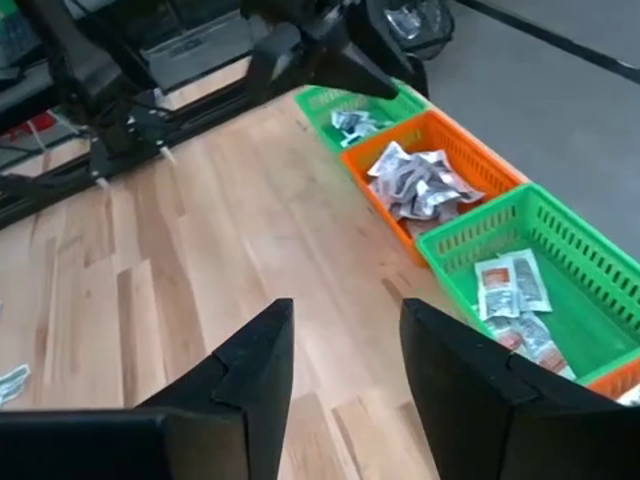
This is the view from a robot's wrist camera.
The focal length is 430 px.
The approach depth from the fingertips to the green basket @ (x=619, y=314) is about 0.18 m.
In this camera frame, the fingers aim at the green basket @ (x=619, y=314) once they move down.
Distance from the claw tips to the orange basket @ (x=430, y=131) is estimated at 0.40 m.
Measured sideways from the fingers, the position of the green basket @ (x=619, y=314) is 0.21 m right.
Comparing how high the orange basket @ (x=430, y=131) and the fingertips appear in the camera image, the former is higher.
